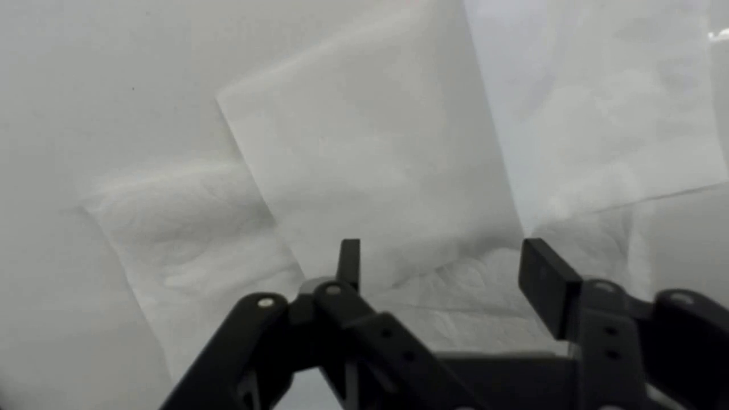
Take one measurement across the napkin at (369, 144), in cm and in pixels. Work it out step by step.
True size ≈ 13.0 cm
Endpoints: (333, 34), (413, 275)
Apparent size = √((413 - 333)² + (275 - 34)²) = 254 px
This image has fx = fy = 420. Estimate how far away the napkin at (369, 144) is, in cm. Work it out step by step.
Depth = focal length · true size / apparent size = 420 · 13.0 / 254 = 21.5 cm
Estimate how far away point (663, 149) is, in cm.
21.7
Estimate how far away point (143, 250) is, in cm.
21.5
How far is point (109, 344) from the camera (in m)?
0.236
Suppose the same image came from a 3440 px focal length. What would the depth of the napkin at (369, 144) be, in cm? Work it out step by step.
Depth = focal length · true size / apparent size = 3440 · 13.0 / 254 = 176.1 cm
